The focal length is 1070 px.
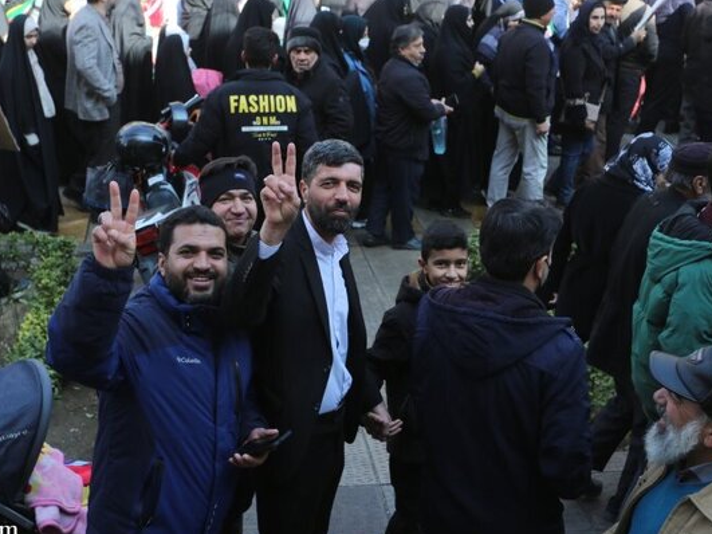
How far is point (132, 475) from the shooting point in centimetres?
355

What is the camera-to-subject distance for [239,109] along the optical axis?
7.12m

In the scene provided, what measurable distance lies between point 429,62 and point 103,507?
7.00 metres

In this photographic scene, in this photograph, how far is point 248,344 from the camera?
3829 millimetres

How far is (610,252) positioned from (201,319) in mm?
2748

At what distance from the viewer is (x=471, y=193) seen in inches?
413

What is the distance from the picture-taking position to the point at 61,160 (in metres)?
10.3

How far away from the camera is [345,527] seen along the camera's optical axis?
17.4 ft

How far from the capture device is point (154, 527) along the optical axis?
3.59 m

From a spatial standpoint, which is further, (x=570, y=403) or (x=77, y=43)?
(x=77, y=43)

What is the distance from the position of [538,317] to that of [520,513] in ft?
2.20

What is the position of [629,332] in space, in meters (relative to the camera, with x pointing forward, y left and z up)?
(5.28, -1.34, -0.32)

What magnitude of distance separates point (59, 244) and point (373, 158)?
2966mm

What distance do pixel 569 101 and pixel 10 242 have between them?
502cm

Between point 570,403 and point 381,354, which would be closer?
point 570,403

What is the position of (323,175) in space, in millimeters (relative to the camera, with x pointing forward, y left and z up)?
(3980, 120, 342)

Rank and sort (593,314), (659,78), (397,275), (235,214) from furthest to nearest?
(659,78) → (397,275) → (593,314) → (235,214)

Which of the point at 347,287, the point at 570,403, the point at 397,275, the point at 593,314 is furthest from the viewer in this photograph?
the point at 397,275

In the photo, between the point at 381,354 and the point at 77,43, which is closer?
the point at 381,354

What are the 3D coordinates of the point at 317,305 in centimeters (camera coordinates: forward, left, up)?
(389, 14, -14)

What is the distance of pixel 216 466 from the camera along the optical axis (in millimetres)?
3671

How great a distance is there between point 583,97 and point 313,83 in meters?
2.88

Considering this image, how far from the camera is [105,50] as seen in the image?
9.26 metres
